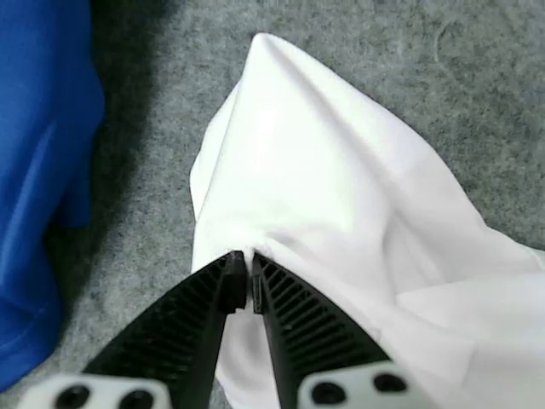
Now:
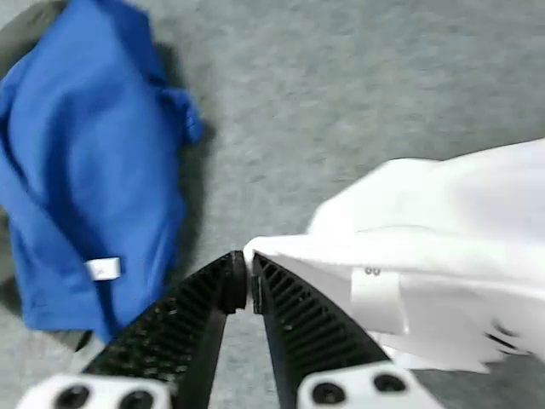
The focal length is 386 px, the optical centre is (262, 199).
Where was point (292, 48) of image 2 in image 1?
out of view
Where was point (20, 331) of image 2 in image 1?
out of view
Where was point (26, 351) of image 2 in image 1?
out of view
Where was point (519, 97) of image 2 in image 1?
out of view
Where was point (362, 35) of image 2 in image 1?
out of view
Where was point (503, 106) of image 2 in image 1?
out of view
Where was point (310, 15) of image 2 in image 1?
out of view
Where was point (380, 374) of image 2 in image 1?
on the gripper
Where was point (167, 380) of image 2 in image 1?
on the gripper
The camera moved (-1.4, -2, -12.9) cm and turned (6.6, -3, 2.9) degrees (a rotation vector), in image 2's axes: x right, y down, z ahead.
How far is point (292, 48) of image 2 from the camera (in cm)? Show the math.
Same point in image 1: out of view, so can't triangulate
Depth ≈ 29.5 cm
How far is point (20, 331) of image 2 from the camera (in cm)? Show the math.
Same point in image 1: out of view, so can't triangulate
Depth ≈ 28.9 cm
